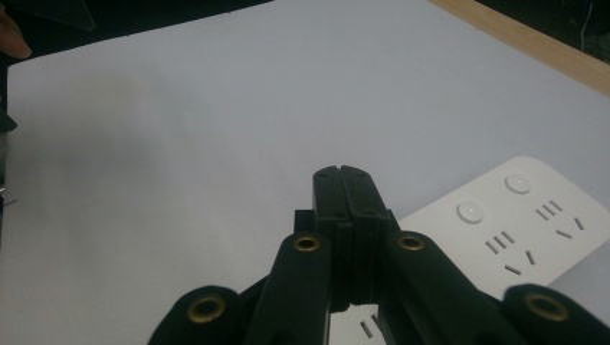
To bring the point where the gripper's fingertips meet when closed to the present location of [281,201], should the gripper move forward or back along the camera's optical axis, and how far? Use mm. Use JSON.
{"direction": "forward", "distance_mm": 119}

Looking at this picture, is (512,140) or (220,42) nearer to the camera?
(512,140)

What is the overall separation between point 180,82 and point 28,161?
146 mm

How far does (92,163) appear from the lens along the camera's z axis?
25.4 cm

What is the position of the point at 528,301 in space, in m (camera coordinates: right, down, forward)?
(0.038, 0.022, 0.053)

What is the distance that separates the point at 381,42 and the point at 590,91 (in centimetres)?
21.6

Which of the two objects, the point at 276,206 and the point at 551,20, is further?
the point at 551,20

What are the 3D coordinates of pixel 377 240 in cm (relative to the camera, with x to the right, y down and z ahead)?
(1.7, 1.6, 7.4)

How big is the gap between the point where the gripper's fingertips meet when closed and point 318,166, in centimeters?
14.1

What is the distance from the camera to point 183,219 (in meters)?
0.222

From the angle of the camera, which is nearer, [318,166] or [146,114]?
[318,166]

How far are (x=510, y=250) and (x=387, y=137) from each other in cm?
13.2

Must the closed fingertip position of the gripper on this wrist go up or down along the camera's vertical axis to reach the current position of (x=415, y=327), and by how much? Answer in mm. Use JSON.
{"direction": "down", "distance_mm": 21}

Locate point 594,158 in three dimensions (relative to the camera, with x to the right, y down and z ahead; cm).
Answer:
(24.0, -1.1, 25.6)

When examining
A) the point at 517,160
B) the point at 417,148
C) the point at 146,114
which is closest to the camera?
the point at 517,160

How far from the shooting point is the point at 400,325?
0.062 meters

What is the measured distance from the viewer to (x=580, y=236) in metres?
0.175

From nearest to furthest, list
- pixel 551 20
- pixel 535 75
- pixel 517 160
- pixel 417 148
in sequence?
pixel 517 160 → pixel 417 148 → pixel 535 75 → pixel 551 20

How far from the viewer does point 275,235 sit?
21.4 cm

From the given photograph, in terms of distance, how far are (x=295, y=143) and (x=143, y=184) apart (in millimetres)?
125

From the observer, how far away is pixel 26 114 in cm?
29.1

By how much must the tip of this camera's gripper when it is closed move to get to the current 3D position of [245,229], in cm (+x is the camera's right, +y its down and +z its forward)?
(-5.0, 3.3, 10.5)

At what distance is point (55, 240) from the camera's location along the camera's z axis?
0.211 meters

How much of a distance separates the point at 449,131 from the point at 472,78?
0.092 metres

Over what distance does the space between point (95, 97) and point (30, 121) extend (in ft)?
0.187

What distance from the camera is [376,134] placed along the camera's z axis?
0.275 metres

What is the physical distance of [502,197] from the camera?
19.3 cm
